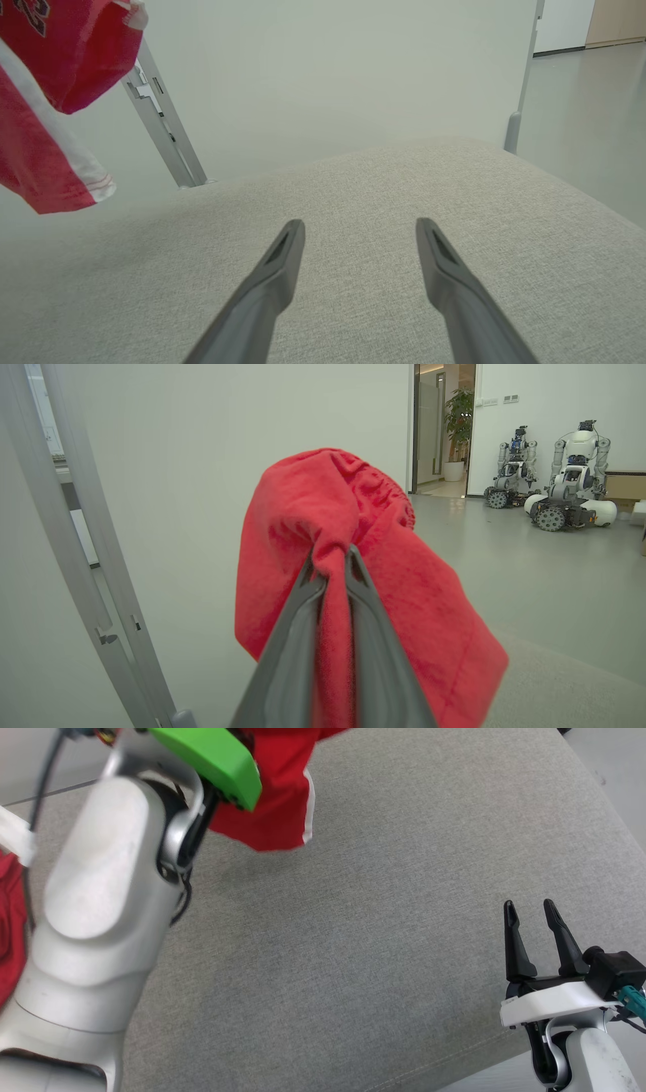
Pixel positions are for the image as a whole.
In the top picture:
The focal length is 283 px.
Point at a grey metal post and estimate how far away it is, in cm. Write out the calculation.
Location: (161, 125)
Endpoints: (144, 126), (175, 111)
Size in the image = √((175 − 144)² + (126 − 111)²) = 34 px
True size ≈ 8.1 cm
Distance from the camera = focal length × true size ÷ size in the image = 283 × 8.1 ÷ 34 = 67.4 cm
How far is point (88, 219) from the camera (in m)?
0.39
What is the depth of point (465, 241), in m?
0.26
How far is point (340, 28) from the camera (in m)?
0.63
